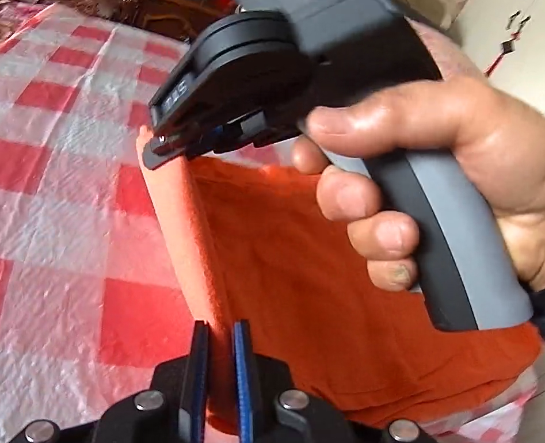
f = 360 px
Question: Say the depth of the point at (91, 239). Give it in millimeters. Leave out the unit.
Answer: 205

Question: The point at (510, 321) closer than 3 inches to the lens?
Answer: No.

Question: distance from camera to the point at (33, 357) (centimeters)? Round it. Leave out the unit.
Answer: 14

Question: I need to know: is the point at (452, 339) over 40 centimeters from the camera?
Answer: No.

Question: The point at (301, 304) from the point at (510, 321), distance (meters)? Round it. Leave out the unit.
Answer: 0.15

